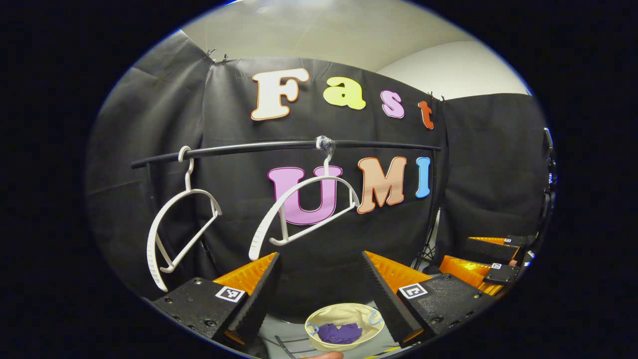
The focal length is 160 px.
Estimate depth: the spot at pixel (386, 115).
74 cm
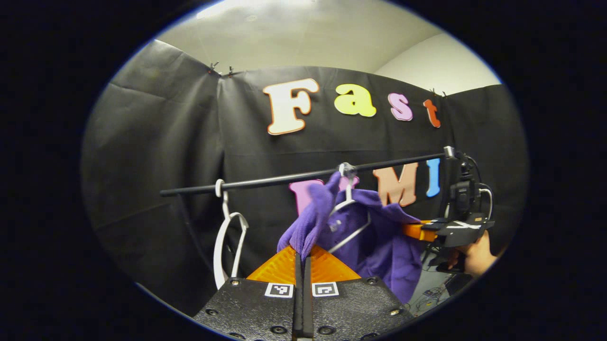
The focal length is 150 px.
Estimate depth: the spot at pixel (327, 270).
9 cm
